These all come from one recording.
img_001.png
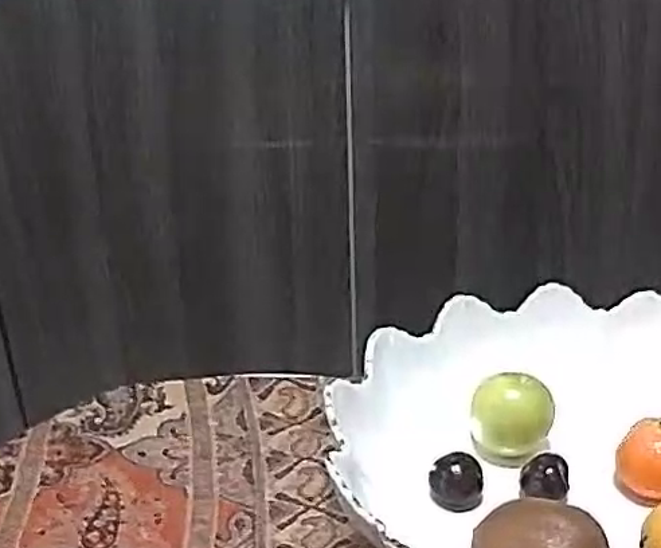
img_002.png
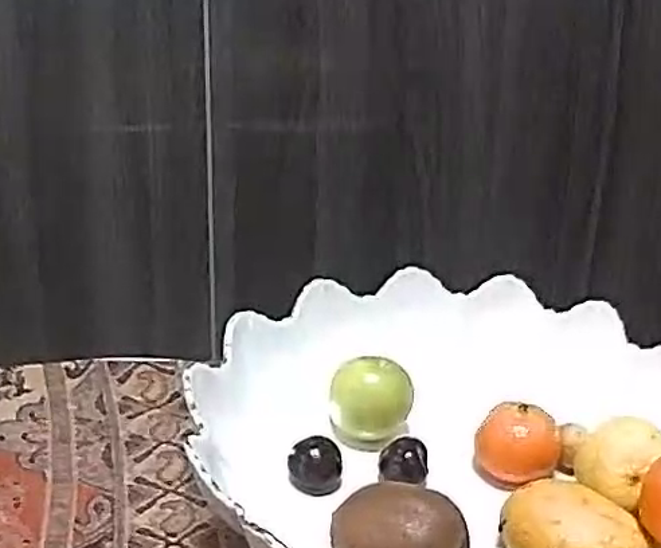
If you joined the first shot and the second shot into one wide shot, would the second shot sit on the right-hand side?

Yes.

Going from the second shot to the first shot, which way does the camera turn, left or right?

Left.

